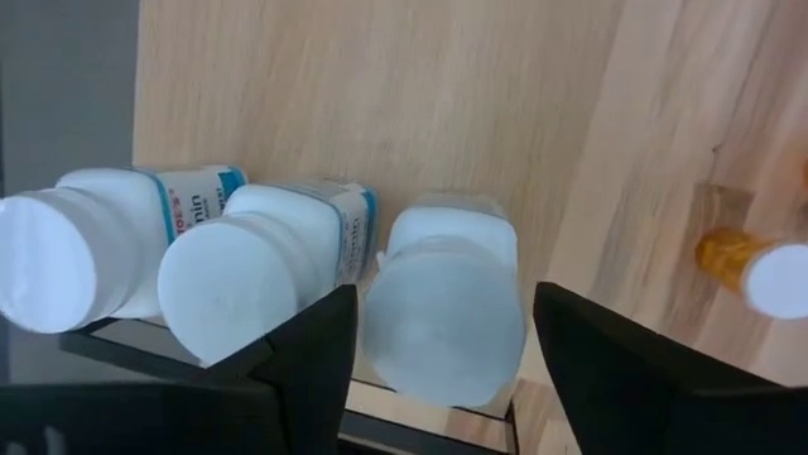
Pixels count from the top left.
If the white cap seen at (x=775, y=273) is the target, which direction of camera turn would worsen the aim, right or left? -> Left
Would the white cap seen at (x=775, y=273) have to move leftward in the picture to reach its centre? -> Yes
Suppose a robot drags the white bottle seen at (x=89, y=229) a little to the right. Relative to the image, is that toward the centre or away from the centre? -> Toward the centre
To make the centring error on the white bottle seen at (x=89, y=229) worse, should the camera be rotated right or left? -> Right
